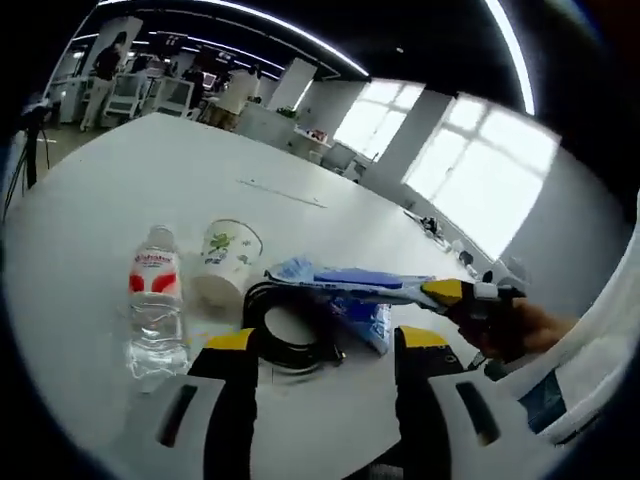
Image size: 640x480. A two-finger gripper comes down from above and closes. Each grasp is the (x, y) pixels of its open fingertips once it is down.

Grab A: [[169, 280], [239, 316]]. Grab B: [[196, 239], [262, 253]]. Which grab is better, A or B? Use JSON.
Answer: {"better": "B", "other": "slips"}

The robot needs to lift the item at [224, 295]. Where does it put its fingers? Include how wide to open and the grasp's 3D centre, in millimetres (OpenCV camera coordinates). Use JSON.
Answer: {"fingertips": [[191, 247], [260, 277]], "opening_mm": 86, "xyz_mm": [-110, 27, 209]}

